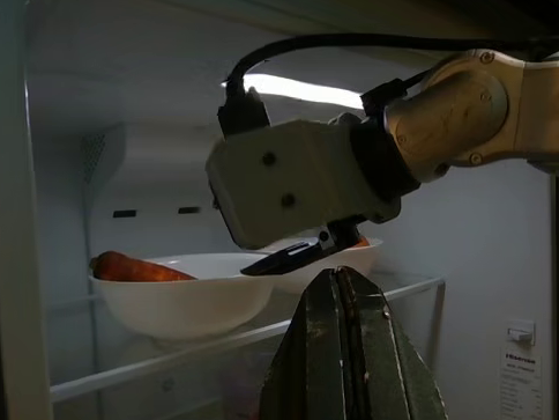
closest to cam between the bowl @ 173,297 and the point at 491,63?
point at 491,63
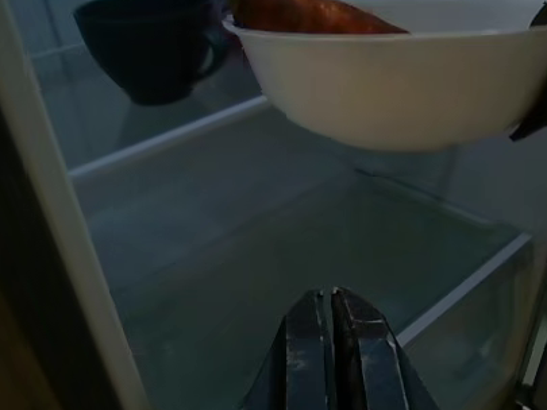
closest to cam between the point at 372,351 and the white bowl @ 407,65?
point at 372,351
